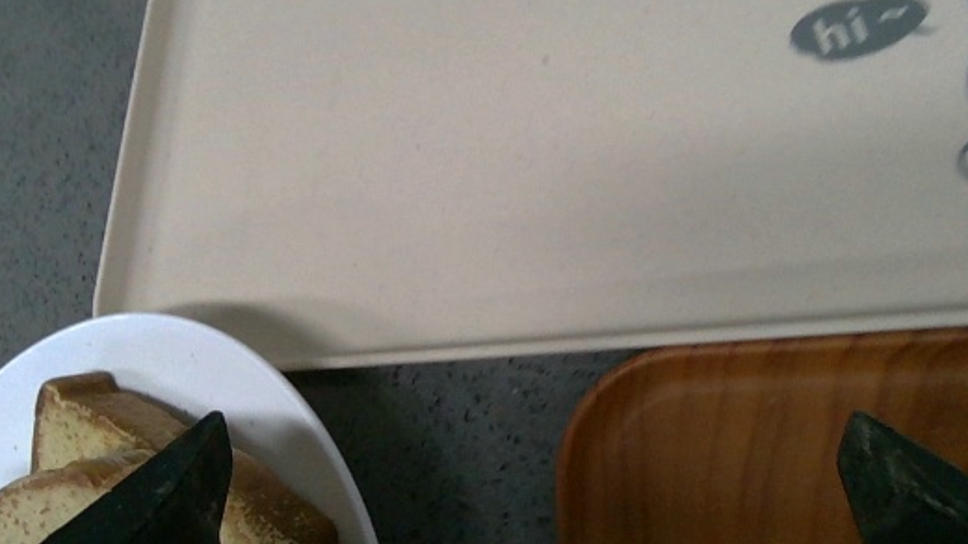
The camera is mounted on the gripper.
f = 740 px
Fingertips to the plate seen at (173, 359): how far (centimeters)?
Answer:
15.6
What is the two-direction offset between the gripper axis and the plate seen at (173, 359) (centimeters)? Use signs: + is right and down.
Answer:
(-9.5, 6.7)
